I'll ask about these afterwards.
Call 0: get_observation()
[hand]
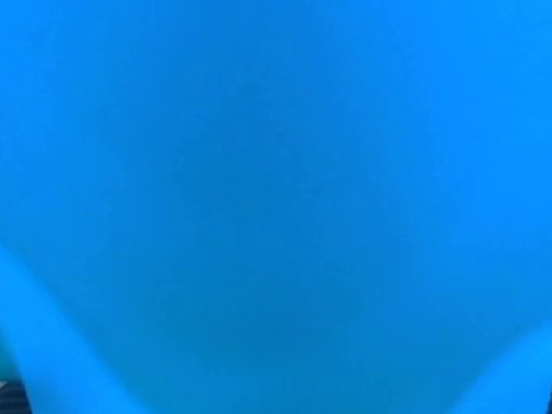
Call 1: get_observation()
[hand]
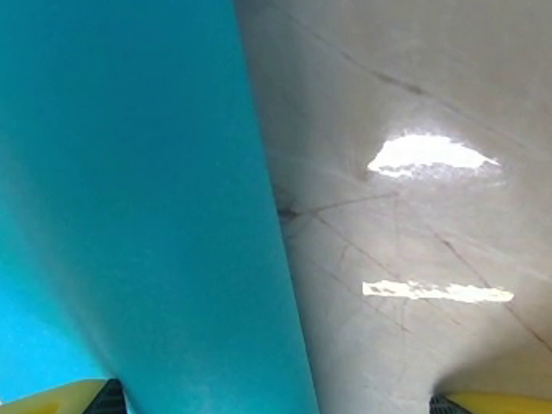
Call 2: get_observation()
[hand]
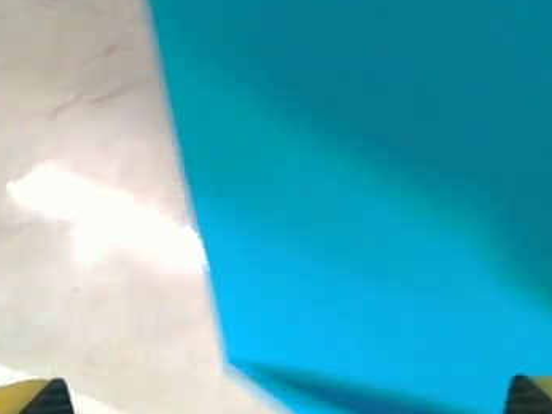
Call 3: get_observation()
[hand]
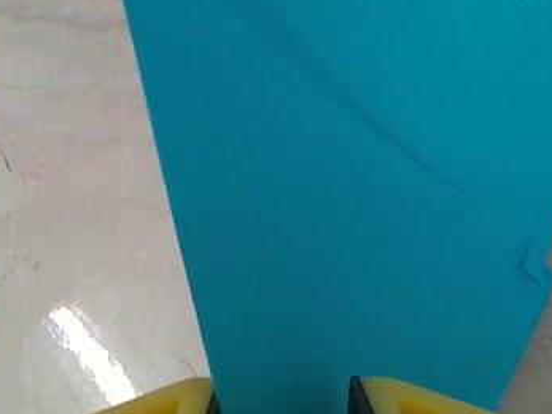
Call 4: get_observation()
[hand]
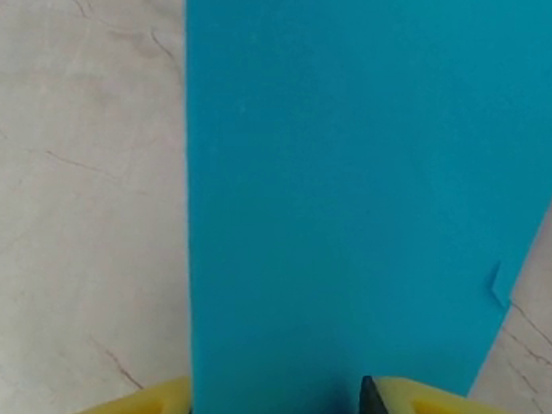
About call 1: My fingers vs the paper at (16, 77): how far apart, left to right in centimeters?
2.8 to the left
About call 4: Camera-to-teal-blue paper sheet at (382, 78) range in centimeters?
12.0
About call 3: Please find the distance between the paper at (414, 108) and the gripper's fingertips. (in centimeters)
6.3
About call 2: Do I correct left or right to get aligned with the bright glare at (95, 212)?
left
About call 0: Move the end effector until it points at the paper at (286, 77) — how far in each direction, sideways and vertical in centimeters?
0.1 to the left; 5.1 up
